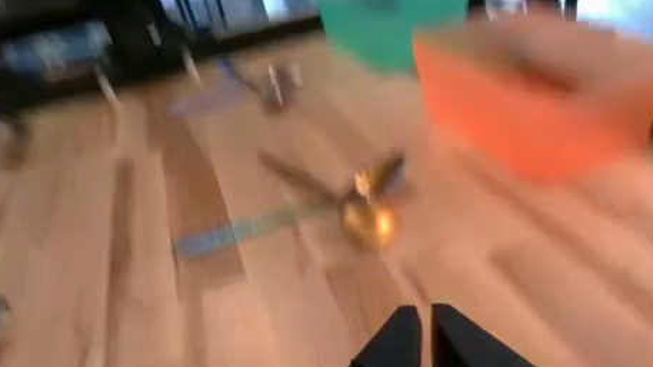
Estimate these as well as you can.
Question: Say whether the gold spoon at (366, 217) is less than 9 centimetres from the pincer tips. Reply YES or NO.
Answer: NO

